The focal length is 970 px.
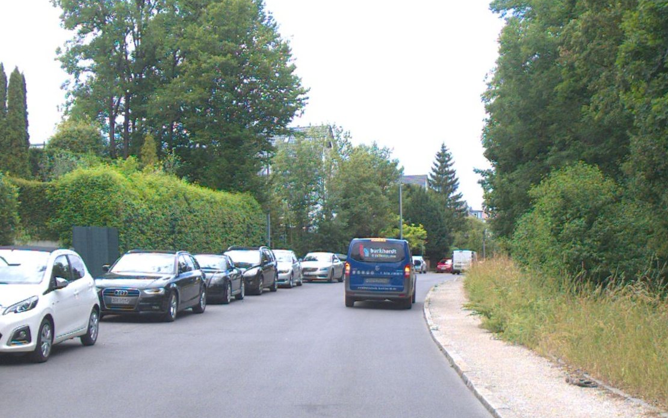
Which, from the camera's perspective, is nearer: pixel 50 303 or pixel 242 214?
pixel 50 303

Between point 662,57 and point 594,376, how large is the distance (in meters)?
8.47

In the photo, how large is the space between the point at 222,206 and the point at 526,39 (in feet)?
46.2

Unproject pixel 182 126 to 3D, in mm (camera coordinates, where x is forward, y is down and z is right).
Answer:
(50767, -4063, -7910)

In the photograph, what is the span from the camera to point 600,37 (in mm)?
26962

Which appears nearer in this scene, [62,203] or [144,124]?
[62,203]

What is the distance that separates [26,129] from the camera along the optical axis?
32937 millimetres

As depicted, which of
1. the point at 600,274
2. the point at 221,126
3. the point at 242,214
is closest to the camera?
the point at 600,274

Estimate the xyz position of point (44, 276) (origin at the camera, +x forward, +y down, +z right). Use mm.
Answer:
(13323, 876, -3978)

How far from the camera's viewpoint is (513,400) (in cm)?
975

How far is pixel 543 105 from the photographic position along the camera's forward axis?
128 ft

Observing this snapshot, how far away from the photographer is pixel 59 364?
41.4ft

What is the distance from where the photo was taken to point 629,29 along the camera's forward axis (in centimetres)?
1701

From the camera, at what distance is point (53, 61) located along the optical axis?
50.2 m

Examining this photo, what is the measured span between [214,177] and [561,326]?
3622 cm

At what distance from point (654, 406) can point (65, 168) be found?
2889 cm

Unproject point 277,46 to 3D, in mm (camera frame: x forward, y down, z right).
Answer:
(50563, -7964, -2938)

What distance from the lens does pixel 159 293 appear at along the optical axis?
1980 centimetres

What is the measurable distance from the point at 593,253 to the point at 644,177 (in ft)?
12.1

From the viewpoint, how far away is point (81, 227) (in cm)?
2838

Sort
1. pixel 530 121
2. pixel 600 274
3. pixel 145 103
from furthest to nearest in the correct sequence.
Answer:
pixel 145 103
pixel 530 121
pixel 600 274

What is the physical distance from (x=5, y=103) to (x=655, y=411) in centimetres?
2822

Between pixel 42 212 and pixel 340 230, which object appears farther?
pixel 340 230
